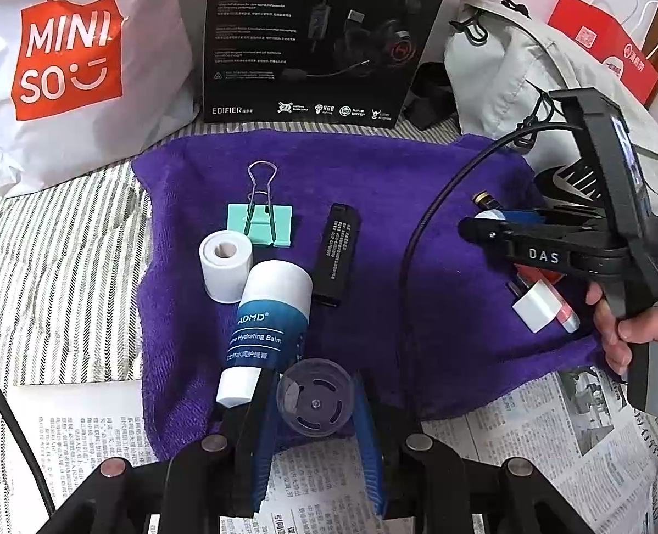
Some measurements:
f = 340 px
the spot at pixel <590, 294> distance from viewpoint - 18 cm
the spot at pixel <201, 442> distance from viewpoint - 7 cm
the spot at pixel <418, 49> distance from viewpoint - 28 cm
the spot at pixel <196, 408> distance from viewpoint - 12 cm
